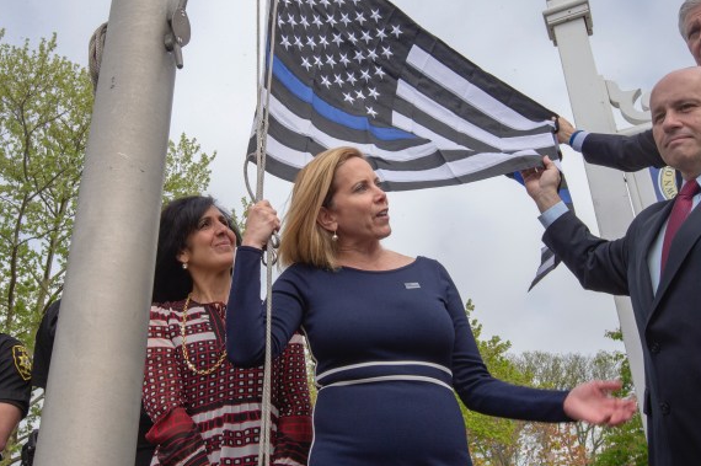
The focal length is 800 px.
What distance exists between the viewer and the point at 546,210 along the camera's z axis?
135 inches

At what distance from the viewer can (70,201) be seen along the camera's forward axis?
55.7ft

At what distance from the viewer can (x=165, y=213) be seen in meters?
3.73

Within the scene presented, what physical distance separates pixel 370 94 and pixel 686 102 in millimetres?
2229

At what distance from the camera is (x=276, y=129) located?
3.93 m

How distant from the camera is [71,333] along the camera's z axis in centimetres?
188

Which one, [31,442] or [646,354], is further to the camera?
[31,442]

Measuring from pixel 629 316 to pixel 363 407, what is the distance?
11.2 ft

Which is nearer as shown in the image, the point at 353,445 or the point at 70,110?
the point at 353,445

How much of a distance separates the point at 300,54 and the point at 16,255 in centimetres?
1375

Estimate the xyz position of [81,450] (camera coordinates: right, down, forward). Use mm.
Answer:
(-603, 488, 1778)

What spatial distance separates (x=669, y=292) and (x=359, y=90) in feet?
8.53

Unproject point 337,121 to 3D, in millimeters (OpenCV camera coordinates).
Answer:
(-71, -613, 4345)

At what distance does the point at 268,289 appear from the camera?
254 cm

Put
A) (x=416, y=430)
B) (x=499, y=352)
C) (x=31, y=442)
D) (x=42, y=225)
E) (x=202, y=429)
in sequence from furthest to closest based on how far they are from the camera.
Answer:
(x=499, y=352) → (x=42, y=225) → (x=31, y=442) → (x=202, y=429) → (x=416, y=430)

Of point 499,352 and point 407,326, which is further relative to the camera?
point 499,352

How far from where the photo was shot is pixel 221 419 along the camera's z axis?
3.05 m

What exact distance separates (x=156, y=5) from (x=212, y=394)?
152cm

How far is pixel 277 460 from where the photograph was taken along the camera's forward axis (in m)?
2.95

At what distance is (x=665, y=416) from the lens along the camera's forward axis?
230 cm

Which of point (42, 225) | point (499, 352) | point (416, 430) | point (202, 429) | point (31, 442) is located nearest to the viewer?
point (416, 430)

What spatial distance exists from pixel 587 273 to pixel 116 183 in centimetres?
187

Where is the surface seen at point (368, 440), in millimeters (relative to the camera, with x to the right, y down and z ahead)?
(54, 639, 2476)
